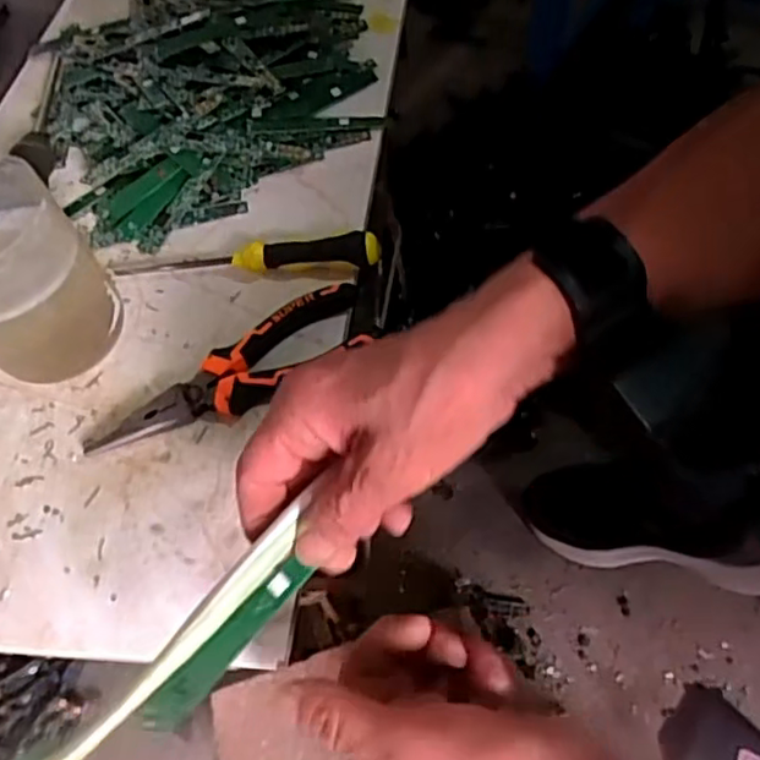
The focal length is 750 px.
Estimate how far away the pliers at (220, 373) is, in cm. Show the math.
Edge pixels: (89, 454), (362, 284)
True size across the view ≈ 17.4 cm
Size in pixels = sqrt((362 - 89)^2 + (454 - 284)^2) = 322 px
Distance from the camera = focal length * true size / size in pixels = 750 * 17.4 / 322 = 40.5 cm
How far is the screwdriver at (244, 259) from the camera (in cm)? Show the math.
Edge pixels: (119, 267), (381, 255)
True size across the view ≈ 16.0 cm
Size in pixels = sqrt((381 - 119)^2 + (267 - 255)^2) = 262 px
Distance from the camera = focal length * true size / size in pixels = 750 * 16.0 / 262 = 45.8 cm
